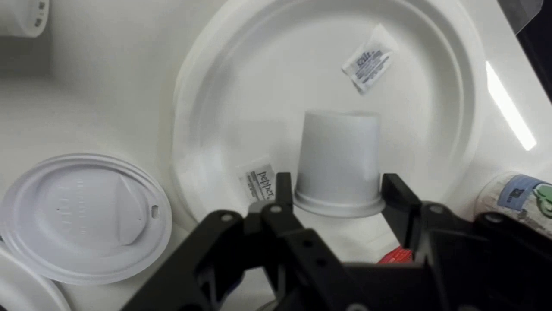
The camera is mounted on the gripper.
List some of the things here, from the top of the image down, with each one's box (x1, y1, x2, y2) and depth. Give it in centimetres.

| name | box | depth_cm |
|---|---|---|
| white plate | [173, 0, 486, 259] | 20.4 |
| white salt packet | [342, 24, 398, 93] | 21.6 |
| white plastic cup lid | [0, 154, 172, 285] | 20.7 |
| paper cup with blue label | [475, 172, 552, 238] | 25.8 |
| white plate | [0, 242, 70, 311] | 21.2 |

